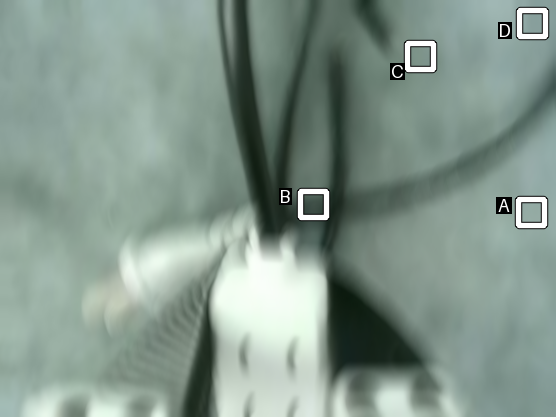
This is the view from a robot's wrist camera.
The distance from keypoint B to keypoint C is 2.0 inches.
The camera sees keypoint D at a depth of 4.1 inches.
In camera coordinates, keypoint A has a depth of 4.9 inches.
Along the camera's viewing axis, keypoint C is 4.2 inches out.
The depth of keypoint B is 4.8 inches.
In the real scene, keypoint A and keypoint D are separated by 2.2 inches, point to point.
